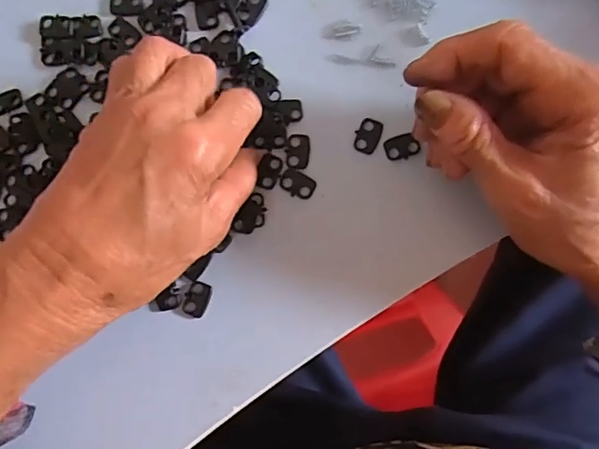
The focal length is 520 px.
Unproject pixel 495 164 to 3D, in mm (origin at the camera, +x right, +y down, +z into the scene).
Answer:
(80, -25, 212)

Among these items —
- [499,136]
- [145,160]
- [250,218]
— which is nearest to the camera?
[145,160]

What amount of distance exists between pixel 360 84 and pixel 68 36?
0.525 feet

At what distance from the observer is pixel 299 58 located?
277 millimetres

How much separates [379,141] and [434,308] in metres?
0.521

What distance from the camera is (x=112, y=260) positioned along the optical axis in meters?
0.192

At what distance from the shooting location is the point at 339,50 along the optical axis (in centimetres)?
27.6

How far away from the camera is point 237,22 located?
0.277 m

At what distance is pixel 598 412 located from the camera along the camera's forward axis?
392 millimetres

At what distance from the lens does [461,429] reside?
386 millimetres

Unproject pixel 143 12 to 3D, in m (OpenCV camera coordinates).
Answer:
(-0.085, -0.115, 0.281)

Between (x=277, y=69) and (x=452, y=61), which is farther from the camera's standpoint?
(x=277, y=69)

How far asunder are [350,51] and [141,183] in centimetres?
14.2

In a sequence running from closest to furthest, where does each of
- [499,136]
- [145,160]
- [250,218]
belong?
[145,160] → [499,136] → [250,218]

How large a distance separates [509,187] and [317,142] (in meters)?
0.102

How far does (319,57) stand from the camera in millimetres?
277

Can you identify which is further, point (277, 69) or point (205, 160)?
point (277, 69)

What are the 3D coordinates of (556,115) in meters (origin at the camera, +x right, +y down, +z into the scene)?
(0.101, -0.043, 0.203)

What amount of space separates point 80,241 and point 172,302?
8.7 centimetres

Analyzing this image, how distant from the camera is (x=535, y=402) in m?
0.402

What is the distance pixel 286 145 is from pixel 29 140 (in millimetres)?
137

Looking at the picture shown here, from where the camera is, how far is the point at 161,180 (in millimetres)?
194

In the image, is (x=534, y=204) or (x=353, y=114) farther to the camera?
(x=353, y=114)
